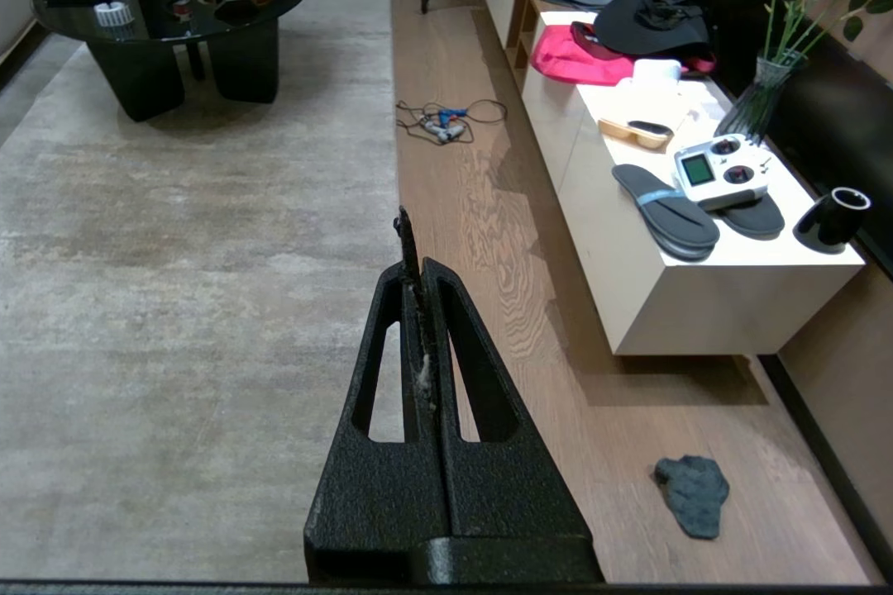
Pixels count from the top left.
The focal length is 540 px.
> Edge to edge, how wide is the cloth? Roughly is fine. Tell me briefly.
The physical width of the cloth comes out to 135 mm.
